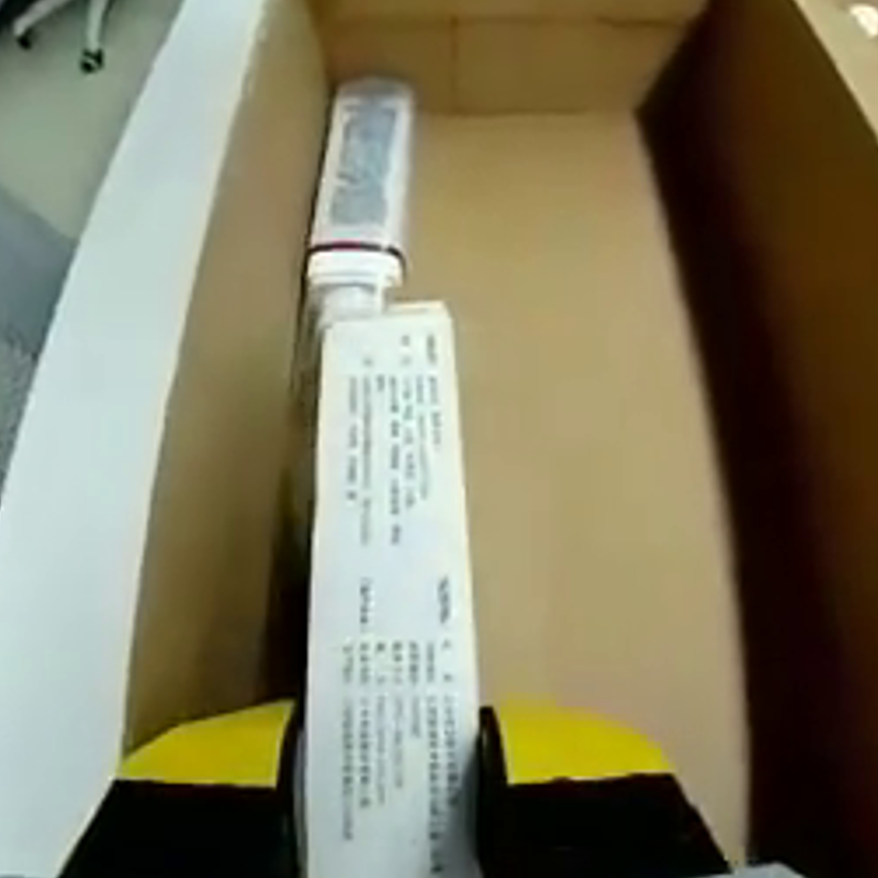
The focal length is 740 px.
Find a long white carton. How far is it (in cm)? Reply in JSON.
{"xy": [393, 694], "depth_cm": 10.9}
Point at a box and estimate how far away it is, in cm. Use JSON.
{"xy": [865, 536], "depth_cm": 14.6}
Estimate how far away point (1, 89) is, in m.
1.630
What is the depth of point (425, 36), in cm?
24.2
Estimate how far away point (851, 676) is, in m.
0.141
